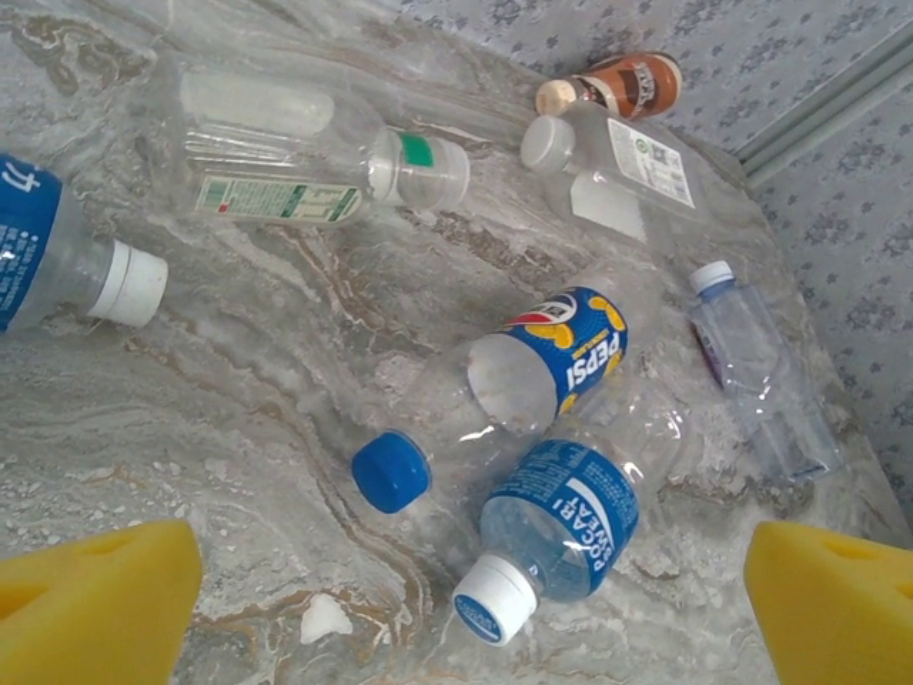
For the green-white label at (281, 201) and the Pepsi bottle at (549, 358), which is closer to the gripper's fingertips?
the Pepsi bottle
Which lateral direction should the end effector move to get clear of the blue-labelled bottle at (564, 521)?
left
Which way in the image, up or down, should the robot move the green-white label at (281, 201) to put it at the blue-labelled bottle at (564, 521)?
down
